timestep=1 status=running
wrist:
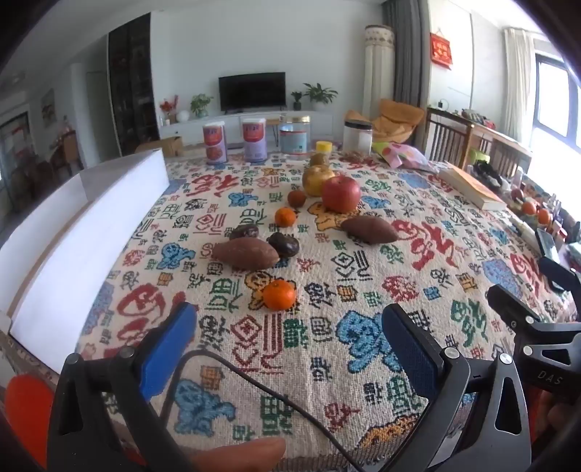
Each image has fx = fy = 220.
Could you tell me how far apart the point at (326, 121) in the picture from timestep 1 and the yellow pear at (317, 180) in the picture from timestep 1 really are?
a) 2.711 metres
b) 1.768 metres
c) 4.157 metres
a
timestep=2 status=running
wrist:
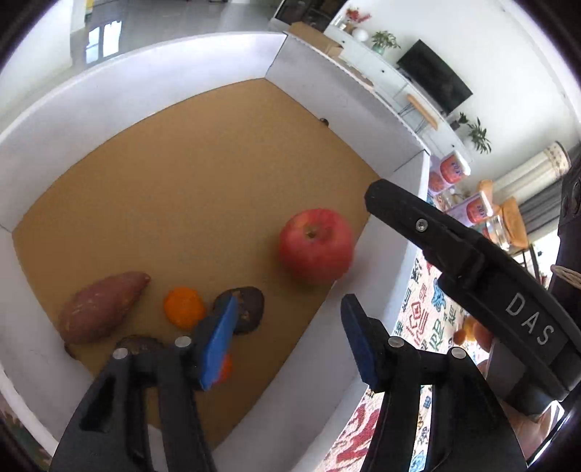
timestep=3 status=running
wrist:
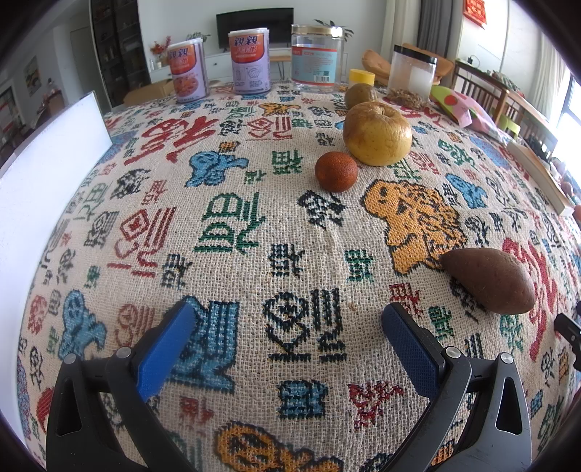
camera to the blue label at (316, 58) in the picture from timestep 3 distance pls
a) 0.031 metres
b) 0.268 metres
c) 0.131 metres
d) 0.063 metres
b
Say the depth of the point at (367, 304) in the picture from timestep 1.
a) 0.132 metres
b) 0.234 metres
b
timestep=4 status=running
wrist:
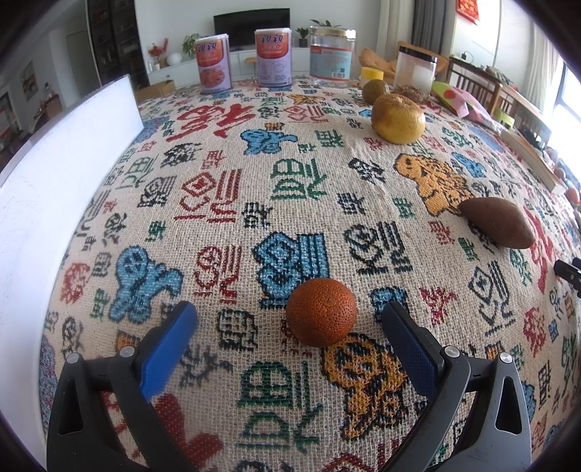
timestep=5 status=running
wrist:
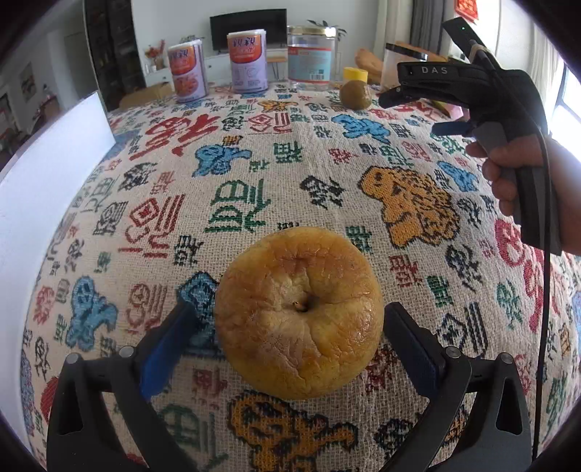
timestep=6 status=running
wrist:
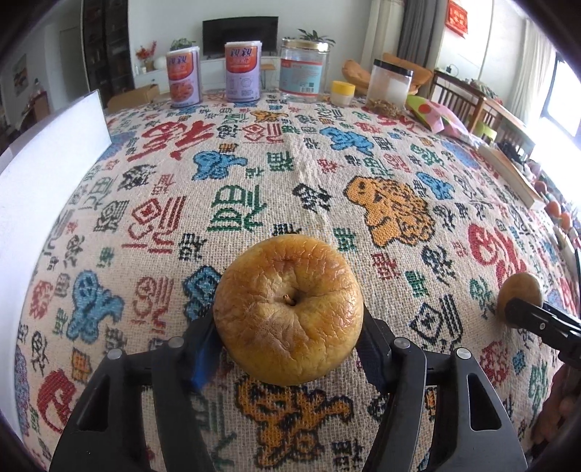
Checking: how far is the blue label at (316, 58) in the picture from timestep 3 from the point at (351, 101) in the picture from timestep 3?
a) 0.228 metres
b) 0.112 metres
b
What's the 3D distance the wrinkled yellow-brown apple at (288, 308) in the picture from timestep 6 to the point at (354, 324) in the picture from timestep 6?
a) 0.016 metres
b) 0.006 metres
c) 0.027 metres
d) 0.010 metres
c
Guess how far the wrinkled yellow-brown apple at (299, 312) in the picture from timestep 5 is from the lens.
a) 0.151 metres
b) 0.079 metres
b
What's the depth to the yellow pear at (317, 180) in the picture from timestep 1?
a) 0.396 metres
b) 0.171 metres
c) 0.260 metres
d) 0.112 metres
a
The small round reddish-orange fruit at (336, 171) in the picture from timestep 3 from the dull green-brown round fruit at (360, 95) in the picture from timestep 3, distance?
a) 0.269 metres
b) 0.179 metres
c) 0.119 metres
b
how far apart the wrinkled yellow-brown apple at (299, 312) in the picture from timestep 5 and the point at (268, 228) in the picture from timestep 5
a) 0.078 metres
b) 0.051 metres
a
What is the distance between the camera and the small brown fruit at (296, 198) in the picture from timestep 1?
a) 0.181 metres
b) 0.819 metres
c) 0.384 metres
c
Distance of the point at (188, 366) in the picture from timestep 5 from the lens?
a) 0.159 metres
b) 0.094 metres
b
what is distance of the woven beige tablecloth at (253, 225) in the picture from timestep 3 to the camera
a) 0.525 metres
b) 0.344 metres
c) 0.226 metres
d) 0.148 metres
d
